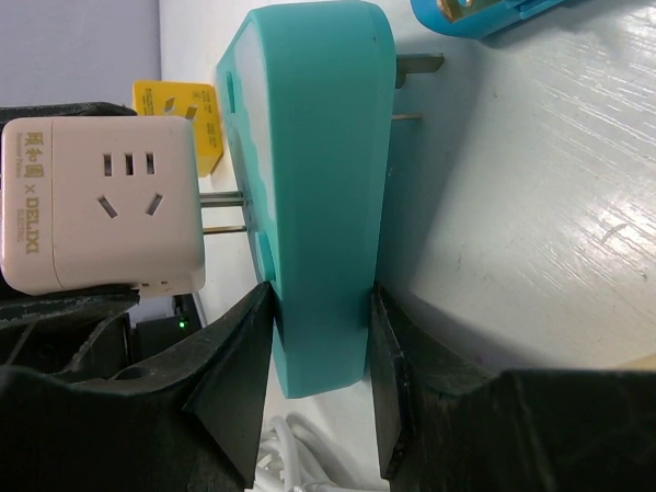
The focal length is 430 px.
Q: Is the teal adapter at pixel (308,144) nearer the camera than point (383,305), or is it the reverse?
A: the teal adapter at pixel (308,144)
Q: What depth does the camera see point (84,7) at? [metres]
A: about 0.538 m
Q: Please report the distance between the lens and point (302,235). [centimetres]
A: about 11.4 cm
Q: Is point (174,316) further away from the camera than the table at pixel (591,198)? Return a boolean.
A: true
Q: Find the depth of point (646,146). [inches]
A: about 2.8 in
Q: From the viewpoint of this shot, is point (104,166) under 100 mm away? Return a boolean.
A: false
